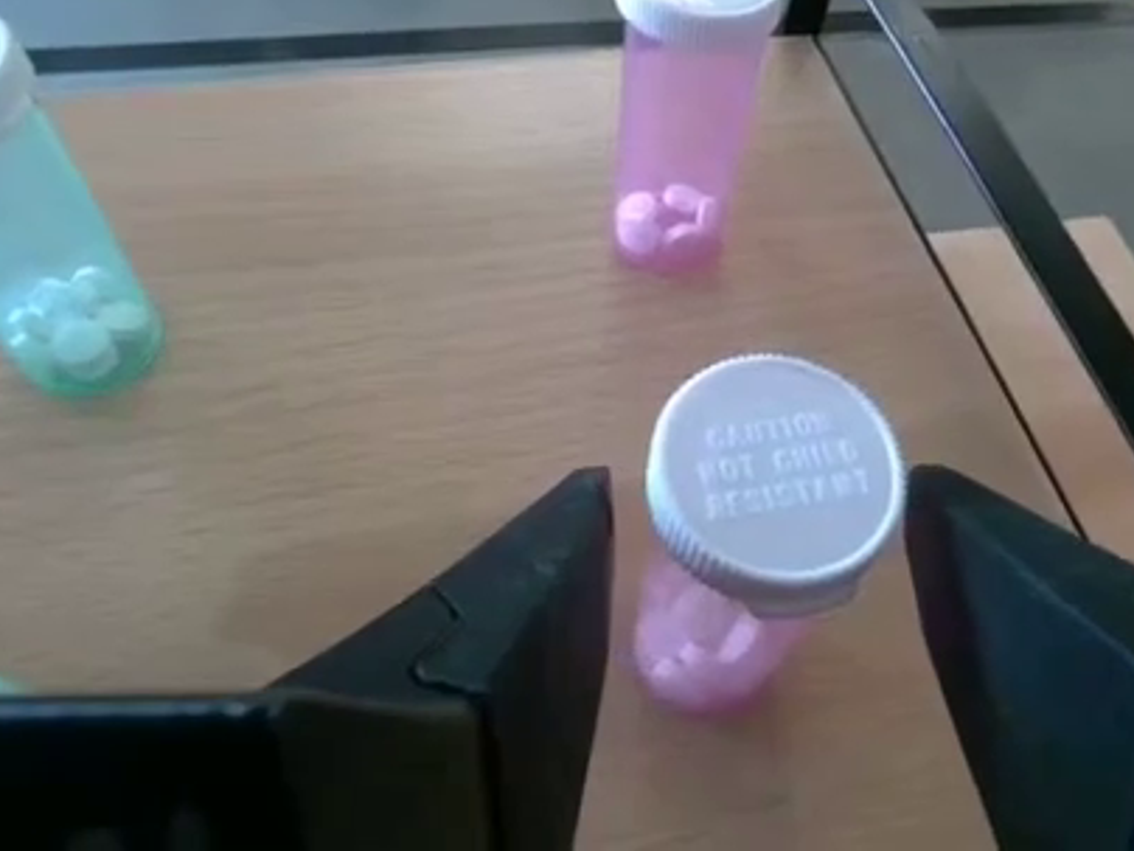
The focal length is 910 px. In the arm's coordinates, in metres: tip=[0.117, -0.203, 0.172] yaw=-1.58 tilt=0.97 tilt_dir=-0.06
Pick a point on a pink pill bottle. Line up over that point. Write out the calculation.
Pink pill bottle: at (756, 523)
Where the gripper would land: (776, 501)
Gap right in the picture ~ -0.006 m
Gap up in the picture ~ -0.011 m
Picture right, in the arm's axes = (cos(yaw), sin(yaw)) = (cos(-1.58), sin(-1.58)) = (-0.009, -1.000)
Picture up, in the arm's axes = (-sin(yaw), cos(yaw)) = (1.000, -0.009)
Move = gap right * picture right + gap up * picture up = -0.006 * (-0.009, -1.000) + (-0.011) * (1.000, -0.009) = (-0.011, 0.006) m
Goal = tip + move = (0.117, -0.203) + (-0.011, 0.006) = (0.106, -0.197) m
Distance to move = sqrt((-0.011)**2 + 0.006**2) = 0.013 m
Lined up before the move (within 0.02 m)? 0.013 < 0.02, so yes
